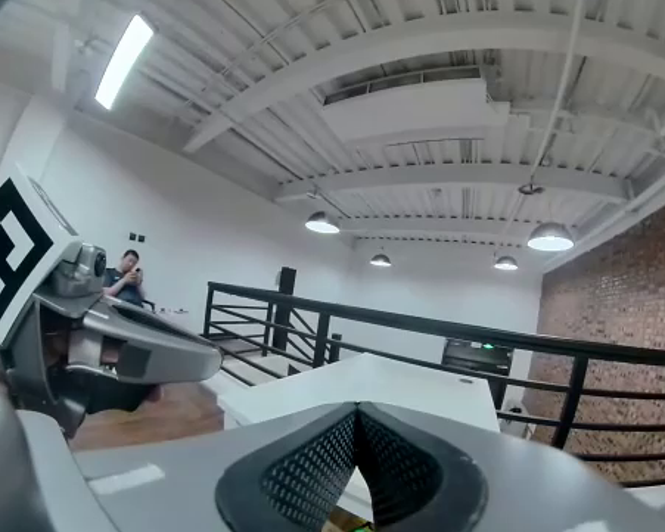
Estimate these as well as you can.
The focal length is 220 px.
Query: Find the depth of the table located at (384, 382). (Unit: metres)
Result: 0.69 meters
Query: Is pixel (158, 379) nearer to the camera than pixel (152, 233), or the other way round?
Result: pixel (158, 379)
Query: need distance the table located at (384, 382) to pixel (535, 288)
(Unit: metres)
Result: 6.43 meters
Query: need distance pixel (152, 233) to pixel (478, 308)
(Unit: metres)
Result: 7.11 meters
